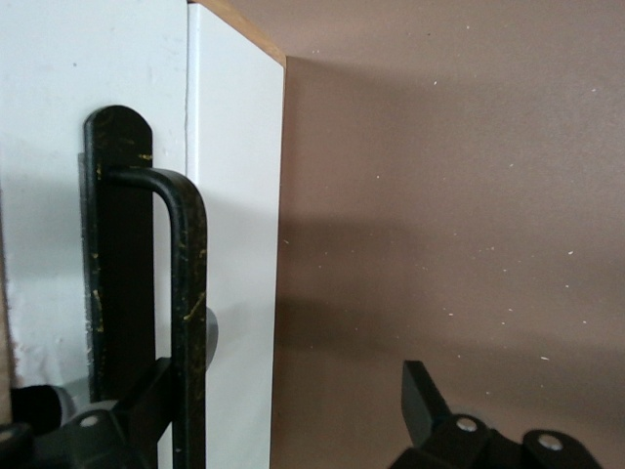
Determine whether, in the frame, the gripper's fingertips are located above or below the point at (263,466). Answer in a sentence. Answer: In the frame, the gripper's fingertips are above the point at (263,466).
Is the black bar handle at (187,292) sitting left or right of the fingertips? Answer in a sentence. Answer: Measured against the claw, the black bar handle at (187,292) lies left.
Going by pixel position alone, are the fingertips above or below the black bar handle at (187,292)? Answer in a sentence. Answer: In the photo, the fingertips are below the black bar handle at (187,292).
